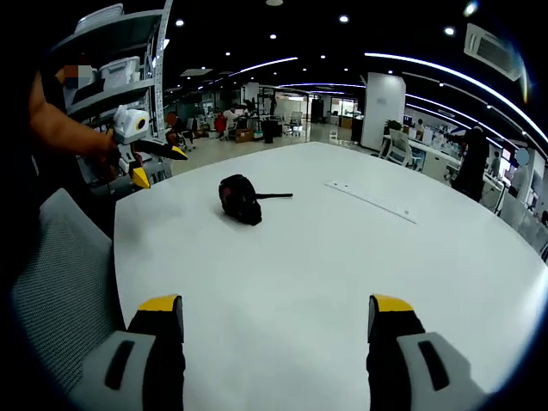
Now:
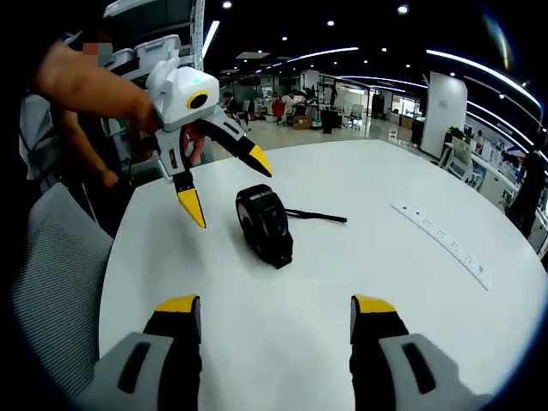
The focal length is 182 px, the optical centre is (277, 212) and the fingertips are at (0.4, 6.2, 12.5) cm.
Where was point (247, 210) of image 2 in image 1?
[230, 189]
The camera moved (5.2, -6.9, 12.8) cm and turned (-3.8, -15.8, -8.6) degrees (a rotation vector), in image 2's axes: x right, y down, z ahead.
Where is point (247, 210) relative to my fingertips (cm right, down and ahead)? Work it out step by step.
In image 1: (230, 189)
Lens distortion: small
Without the rotation = (230, 189) rotated by (3.8, 15.8, 8.6) degrees = (286, 174)
Disparity in x = 286 - 247 = 39 px
Pixels from centre = 286 - 277 = 9 px
Depth = (focal length * move right - pixels from centre * move ahead) / disparity = (182 * 5.2 - 9 * 12.8) / 39 = (946.4 - 115.2) / 39 = 831.2 / 39 = 21.3 cm
Right of the camera = (x - centre x) * depth / focal length = (247 - 277) * 21.3 / 182 = -3.5 cm
Down from the camera = (y - centre y) * depth / focal length = (210 - 212) * 21.3 / 182 = -0.2 cm
From the fingertips = (right, down, depth) - fingertips = (-3.5, -0.2, 21.3) - (0.4, 6.2, 12.5) = (-3.9, -6.4, 8.8) cm
Between the fingers? no
